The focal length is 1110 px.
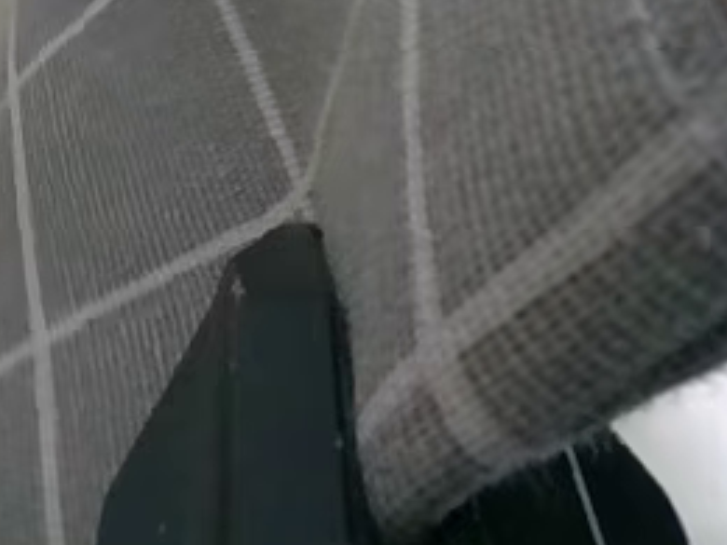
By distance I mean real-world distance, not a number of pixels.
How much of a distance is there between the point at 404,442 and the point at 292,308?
12mm

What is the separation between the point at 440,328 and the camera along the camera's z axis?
0.06 meters

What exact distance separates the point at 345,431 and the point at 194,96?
6.3 cm

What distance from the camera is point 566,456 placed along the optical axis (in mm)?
67

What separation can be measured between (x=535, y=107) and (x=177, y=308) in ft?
0.18

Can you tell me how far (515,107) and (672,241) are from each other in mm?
12

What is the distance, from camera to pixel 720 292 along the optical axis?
0.06m

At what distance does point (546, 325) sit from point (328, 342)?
0.01 meters

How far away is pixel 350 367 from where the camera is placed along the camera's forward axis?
0.225 ft

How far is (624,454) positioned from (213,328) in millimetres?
26

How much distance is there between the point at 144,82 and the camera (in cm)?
12.5

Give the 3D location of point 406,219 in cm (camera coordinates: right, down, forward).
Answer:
(0.3, -0.3, 6.9)

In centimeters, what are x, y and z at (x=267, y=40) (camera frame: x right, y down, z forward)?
(-1.0, -2.3, 11.0)

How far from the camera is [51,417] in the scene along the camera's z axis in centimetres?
11.6

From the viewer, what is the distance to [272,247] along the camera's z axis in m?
0.08

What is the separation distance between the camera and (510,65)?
6.5 cm

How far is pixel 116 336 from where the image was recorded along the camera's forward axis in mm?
112

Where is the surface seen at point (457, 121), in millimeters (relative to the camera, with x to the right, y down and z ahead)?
(6, -9, 68)
